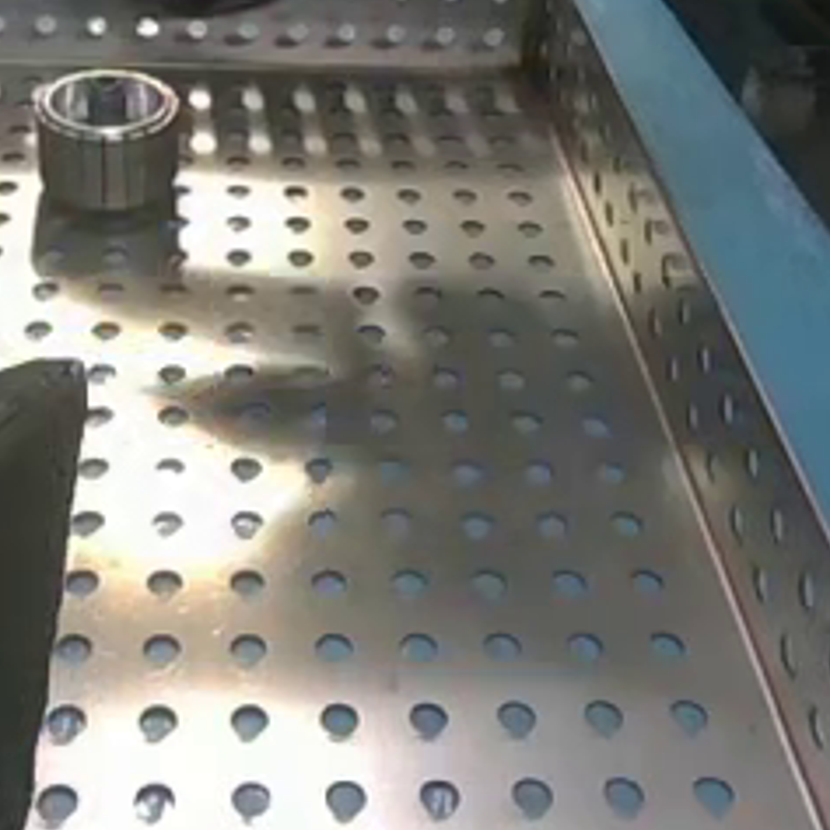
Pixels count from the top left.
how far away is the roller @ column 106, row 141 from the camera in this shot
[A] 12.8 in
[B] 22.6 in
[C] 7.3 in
A
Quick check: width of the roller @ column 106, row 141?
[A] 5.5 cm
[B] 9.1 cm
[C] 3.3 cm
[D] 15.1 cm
C
